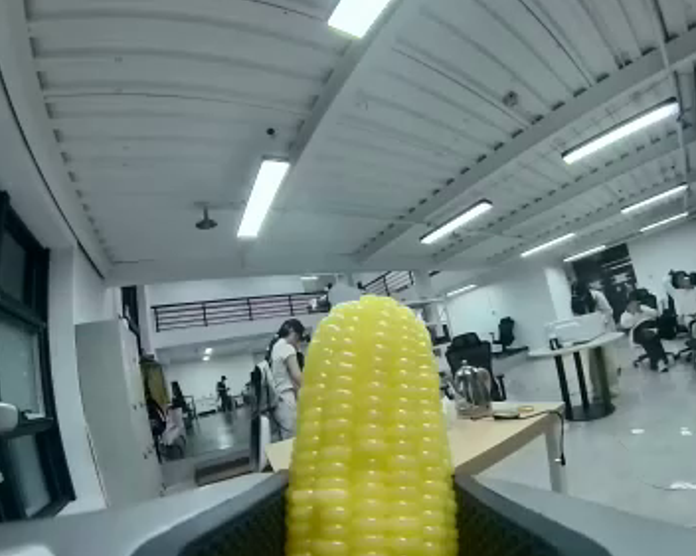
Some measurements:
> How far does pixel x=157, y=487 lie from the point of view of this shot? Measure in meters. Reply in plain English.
Maybe 2.2 m.
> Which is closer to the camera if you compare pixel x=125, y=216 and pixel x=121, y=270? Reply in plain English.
pixel x=125, y=216
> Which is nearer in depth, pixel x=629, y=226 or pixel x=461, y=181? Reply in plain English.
Pixel x=461, y=181, it seems.
